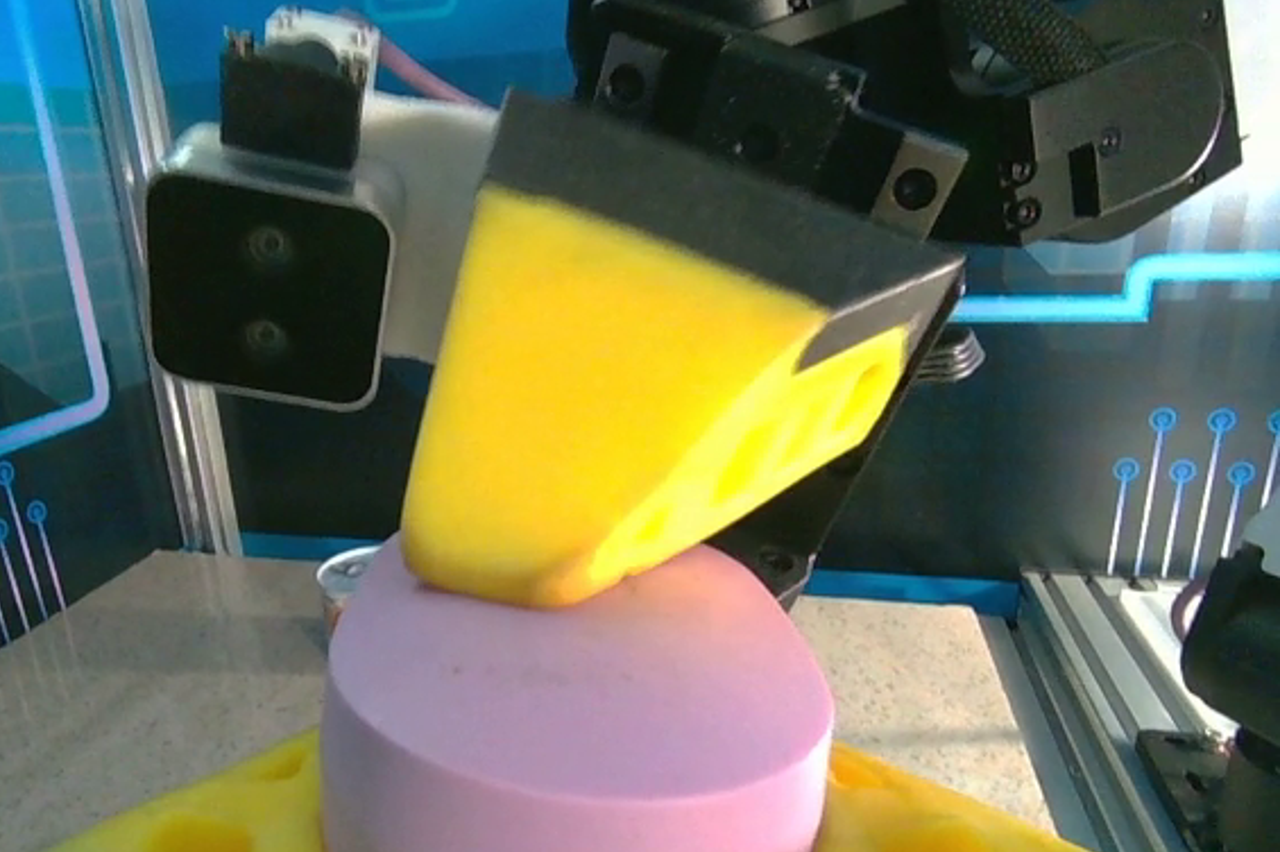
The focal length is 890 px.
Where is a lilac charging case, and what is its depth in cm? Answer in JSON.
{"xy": [572, 796], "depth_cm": 5.2}
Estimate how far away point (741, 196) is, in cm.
8.6
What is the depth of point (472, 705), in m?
0.059
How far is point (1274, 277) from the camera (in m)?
0.587
